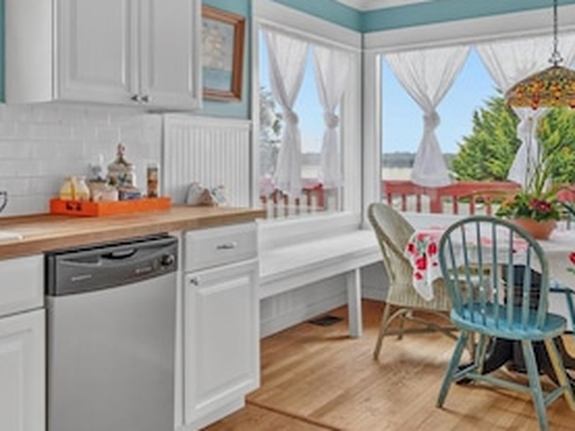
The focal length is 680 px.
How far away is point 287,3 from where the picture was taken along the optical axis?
4774 mm

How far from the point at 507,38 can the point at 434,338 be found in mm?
2207

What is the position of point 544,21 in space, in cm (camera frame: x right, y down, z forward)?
(168, -132, 509)

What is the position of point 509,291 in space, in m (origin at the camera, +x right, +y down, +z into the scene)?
(0.92, 0.32, 3.19)

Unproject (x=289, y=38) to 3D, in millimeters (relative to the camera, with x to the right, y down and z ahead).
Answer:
(-7, -1250, 4905)

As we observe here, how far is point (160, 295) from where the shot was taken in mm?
2518

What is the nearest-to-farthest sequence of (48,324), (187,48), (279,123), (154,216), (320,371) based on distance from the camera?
(48,324)
(154,216)
(187,48)
(320,371)
(279,123)

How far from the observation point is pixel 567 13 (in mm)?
5039

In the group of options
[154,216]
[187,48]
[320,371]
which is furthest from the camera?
[320,371]

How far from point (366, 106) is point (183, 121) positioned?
243cm

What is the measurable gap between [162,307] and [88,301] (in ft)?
1.34

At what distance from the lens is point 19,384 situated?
1952 mm

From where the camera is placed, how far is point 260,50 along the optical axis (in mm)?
4549

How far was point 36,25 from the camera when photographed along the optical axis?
2.57 metres

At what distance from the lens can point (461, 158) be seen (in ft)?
18.8

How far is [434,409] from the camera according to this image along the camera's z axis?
11.3 ft

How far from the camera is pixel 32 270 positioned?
6.52ft

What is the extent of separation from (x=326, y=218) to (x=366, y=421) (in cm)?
238

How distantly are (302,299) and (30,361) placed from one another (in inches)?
123

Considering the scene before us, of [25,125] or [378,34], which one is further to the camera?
[378,34]

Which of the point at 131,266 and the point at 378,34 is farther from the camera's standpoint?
the point at 378,34

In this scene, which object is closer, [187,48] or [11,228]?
[11,228]

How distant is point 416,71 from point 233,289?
330 centimetres
